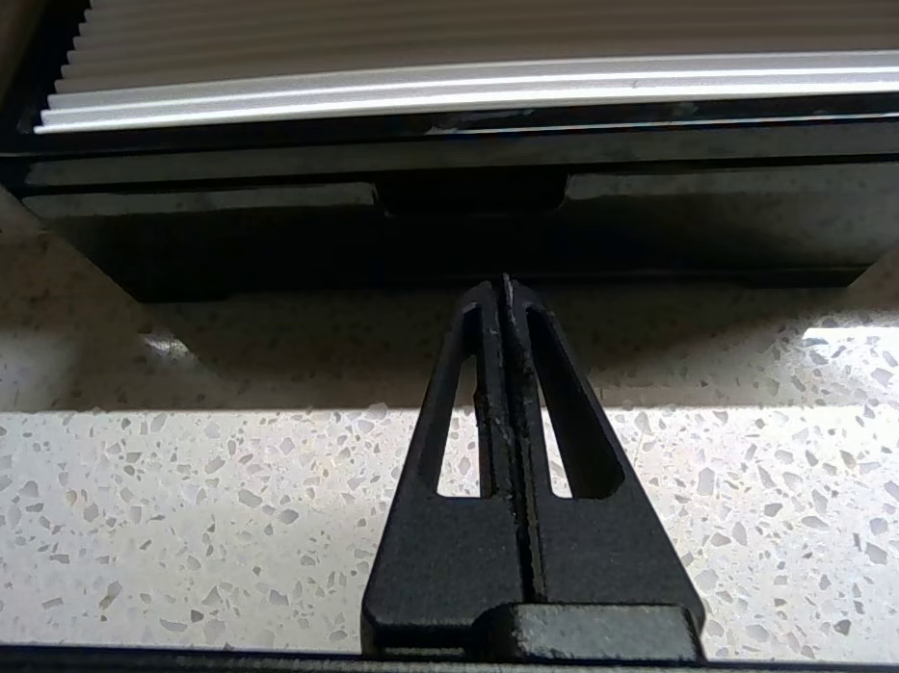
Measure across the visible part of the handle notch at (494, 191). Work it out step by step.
Physical span ≈ 4.5 cm
Edges: (377, 195), (565, 189)
Span in pixels = √((565 - 377)² + (195 - 189)²) = 188 px
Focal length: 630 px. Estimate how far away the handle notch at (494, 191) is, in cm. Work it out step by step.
Depth = focal length · physical span / span in pixels = 630 · 4.5 / 188 = 15.1 cm
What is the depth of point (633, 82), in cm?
13.5
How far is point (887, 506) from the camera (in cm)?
15.2
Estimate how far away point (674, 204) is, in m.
0.152
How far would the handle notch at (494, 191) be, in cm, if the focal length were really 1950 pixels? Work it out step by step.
Depth = focal length · physical span / span in pixels = 1950 · 4.5 / 188 = 46.7 cm
